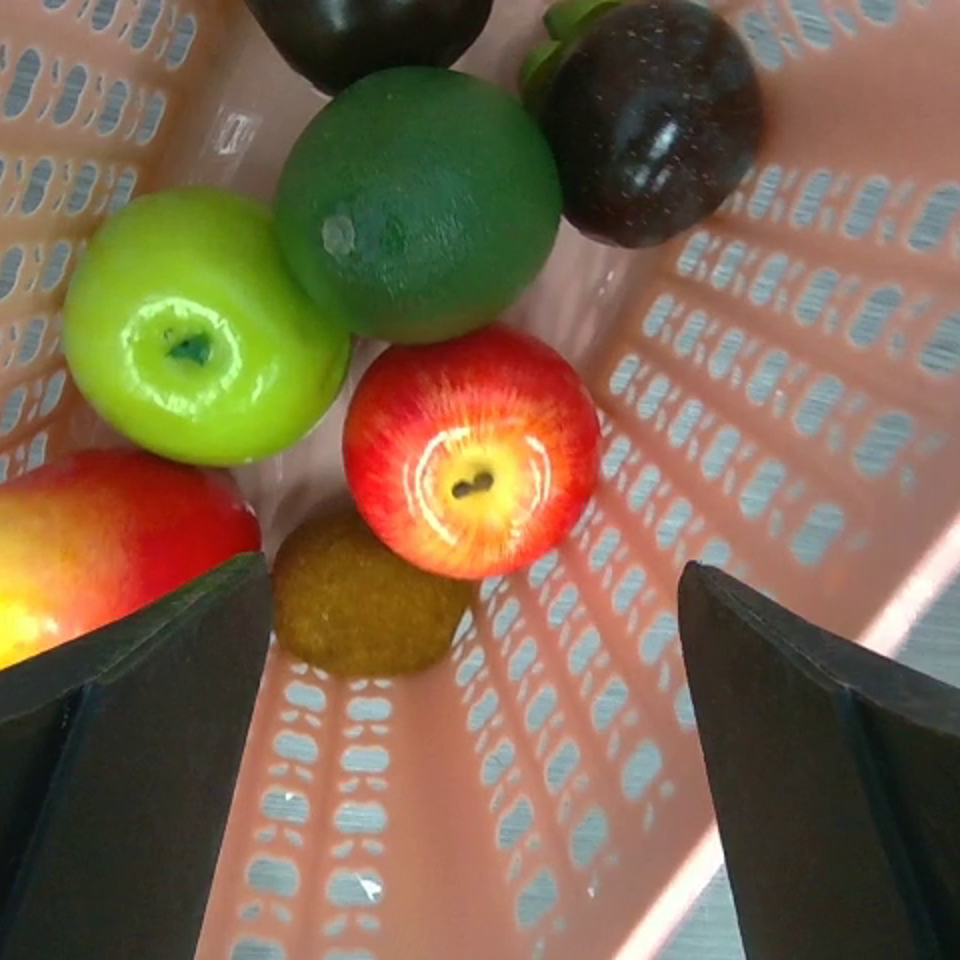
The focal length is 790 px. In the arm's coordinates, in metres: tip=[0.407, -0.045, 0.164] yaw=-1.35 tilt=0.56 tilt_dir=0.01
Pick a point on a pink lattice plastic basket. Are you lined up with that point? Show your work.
Pink lattice plastic basket: pixel (805, 341)
Where the gripper would land: (441, 460)
Gap right in the picture: about 0.084 m
Gap up in the picture: about 0.037 m
Picture right, in the arm's axes = (cos(yaw), sin(yaw)) = (cos(-1.35), sin(-1.35)) = (0.219, -0.976)
Picture up, in the arm's axes = (-sin(yaw), cos(yaw)) = (0.976, 0.219)
Move = gap right * picture right + gap up * picture up = 0.084 * (0.219, -0.976) + 0.037 * (0.976, 0.219) = (0.055, -0.074) m
Target = tip + move = (0.407, -0.045) + (0.055, -0.074) = (0.462, -0.119) m
Length of the move = sqrt(0.055^2 + (-0.074)^2) = 0.092 m
Lined up (within 0.02 m)? 0.092 >= 0.02, so no
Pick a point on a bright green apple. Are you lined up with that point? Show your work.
Bright green apple: pixel (199, 325)
Where the gripper would land: (441, 460)
Gap right in the picture: about -0.060 m
Gap up in the picture: about 0.037 m
Picture right, in the arm's axes = (cos(yaw), sin(yaw)) = (cos(-1.35), sin(-1.35)) = (0.219, -0.976)
Picture up, in the arm's axes = (-sin(yaw), cos(yaw)) = (0.976, 0.219)
Move = gap right * picture right + gap up * picture up = -0.060 * (0.219, -0.976) + 0.037 * (0.976, 0.219) = (0.023, 0.067) m
Target = tip + move = (0.407, -0.045) + (0.023, 0.067) = (0.430, 0.022) m
Length of the move = sqrt(0.023^2 + 0.067^2) = 0.071 m
Lined up (within 0.02 m)? 0.071 >= 0.02, so no
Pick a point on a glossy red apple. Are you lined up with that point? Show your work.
Glossy red apple: pixel (471, 453)
Where the gripper would land: (441, 460)
Gap right in the picture: about 0.008 m
Gap up in the picture: about 0.002 m
Picture right, in the arm's axes = (cos(yaw), sin(yaw)) = (cos(-1.35), sin(-1.35)) = (0.219, -0.976)
Picture up, in the arm's axes = (-sin(yaw), cos(yaw)) = (0.976, 0.219)
Move = gap right * picture right + gap up * picture up = 0.008 * (0.219, -0.976) + 0.002 * (0.976, 0.219) = (0.004, -0.007) m
Target = tip + move = (0.407, -0.045) + (0.004, -0.007) = (0.411, -0.052) m
Length of the move = sqrt(0.004^2 + (-0.007)^2) = 0.008 m
Lined up (within 0.02 m)? 0.008 < 0.02, so yes
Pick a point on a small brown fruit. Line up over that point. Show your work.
Small brown fruit: pixel (371, 597)
Where the gripper would land: (441, 460)
Gap right in the picture: about -0.021 m
Gap up in the picture: about -0.057 m
Picture right, in the arm's axes = (cos(yaw), sin(yaw)) = (cos(-1.35), sin(-1.35)) = (0.219, -0.976)
Picture up, in the arm's axes = (-sin(yaw), cos(yaw)) = (0.976, 0.219)
Move = gap right * picture right + gap up * picture up = -0.021 * (0.219, -0.976) + (-0.057) * (0.976, 0.219) = (-0.060, 0.008) m
Target = tip + move = (0.407, -0.045) + (-0.060, 0.008) = (0.347, -0.037) m
Length of the move = sqrt((-0.060)^2 + 0.008^2) = 0.061 m
Lined up before the move (within 0.02 m)? 0.061 >= 0.02, so no
